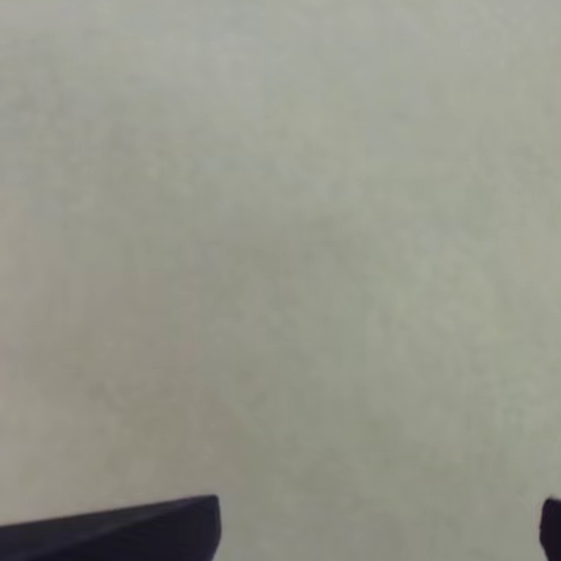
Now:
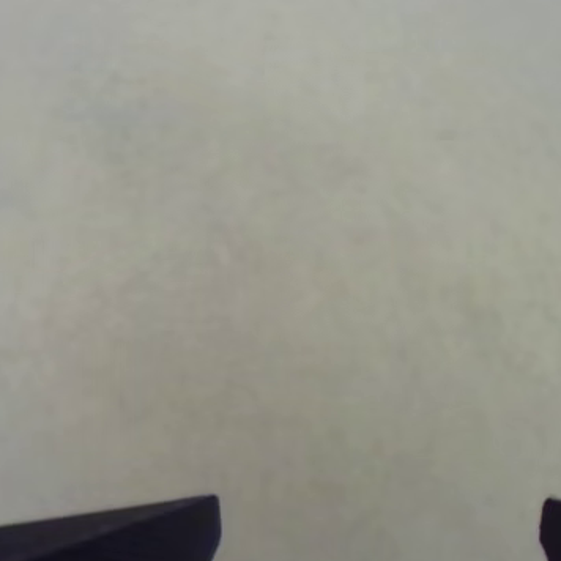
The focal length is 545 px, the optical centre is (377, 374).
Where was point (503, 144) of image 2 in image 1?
[388, 209]
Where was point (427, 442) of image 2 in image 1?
[356, 551]
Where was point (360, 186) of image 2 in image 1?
[244, 300]
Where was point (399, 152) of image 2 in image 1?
[280, 248]
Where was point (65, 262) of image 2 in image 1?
out of view
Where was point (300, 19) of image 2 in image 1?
[153, 99]
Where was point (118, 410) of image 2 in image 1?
out of view
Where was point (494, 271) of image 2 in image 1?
[394, 361]
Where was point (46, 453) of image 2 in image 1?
out of view
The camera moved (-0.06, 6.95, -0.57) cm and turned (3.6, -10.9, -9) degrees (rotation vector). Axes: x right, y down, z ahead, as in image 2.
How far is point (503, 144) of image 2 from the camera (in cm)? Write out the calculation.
In image 1: (388, 209)
Lens distortion: too large to triangulate
Estimated depth: about 29.7 cm
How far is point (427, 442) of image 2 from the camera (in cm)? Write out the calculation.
In image 1: (356, 551)
Lens distortion: too large to triangulate
Estimated depth: about 24.7 cm
